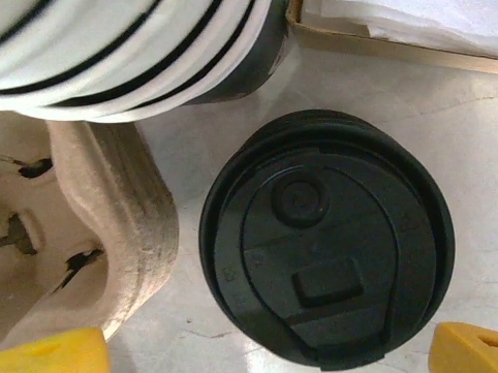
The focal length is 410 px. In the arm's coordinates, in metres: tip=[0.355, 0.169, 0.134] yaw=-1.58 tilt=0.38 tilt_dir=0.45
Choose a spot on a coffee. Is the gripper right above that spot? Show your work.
Coffee: pixel (324, 251)
Spot straight below the gripper: (289, 287)
Gap right in the picture ≈ 0.012 m
Gap up in the picture ≈ 0.013 m
Picture right, in the arm's axes = (cos(yaw), sin(yaw)) = (cos(-1.58), sin(-1.58)) = (-0.009, -1.000)
Picture up, in the arm's axes = (-sin(yaw), cos(yaw)) = (1.000, -0.009)
Move = gap right × picture right + gap up × picture up = 0.012 × (-0.009, -1.000) + 0.013 × (1.000, -0.009) = (0.013, -0.012) m
Target = tip + move = (0.355, 0.169) + (0.013, -0.012) = (0.368, 0.157) m
Distance to move = √(0.013² + (-0.012)²) = 0.018 m
Lined up (within 0.02 m)? 0.018 < 0.02, so yes
